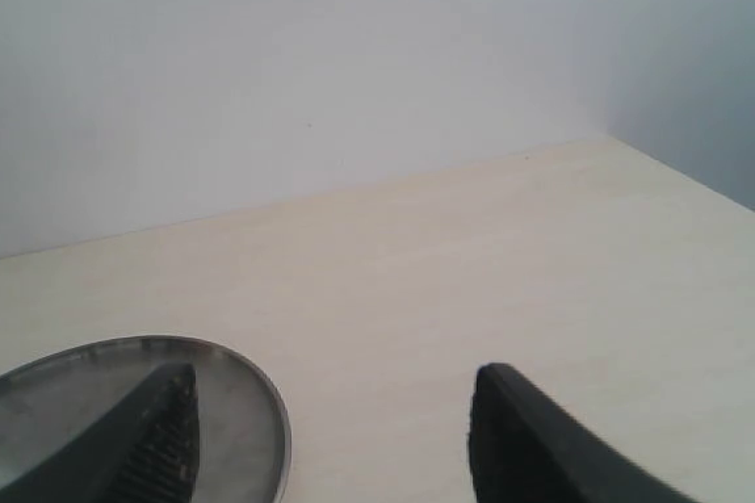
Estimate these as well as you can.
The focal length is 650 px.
How far forward must the end effector still travel before its fingertips come level with the plate at pixel column 259, row 402?
a: 0.534 meters
b: 0.117 meters
c: 0.250 meters
d: 1.140 meters
c
What lateral correction lines the TCP up with the plate at pixel column 259, row 402?
a: 0.046 meters right
b: 0.046 meters left
b
